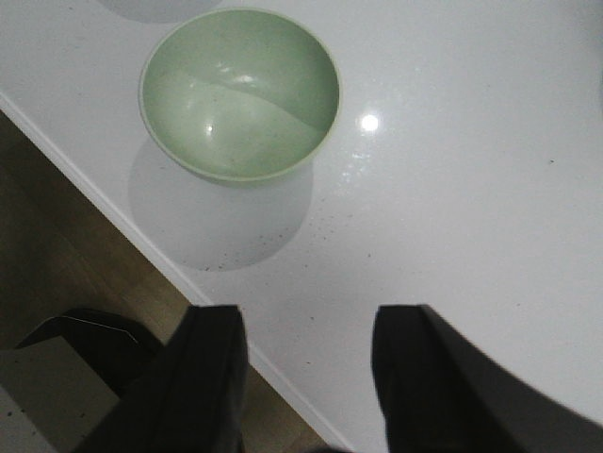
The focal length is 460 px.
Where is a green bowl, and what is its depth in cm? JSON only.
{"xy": [240, 92], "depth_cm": 34.8}
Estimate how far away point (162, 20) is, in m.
0.393
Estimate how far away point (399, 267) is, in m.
0.323
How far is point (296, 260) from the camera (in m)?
0.323
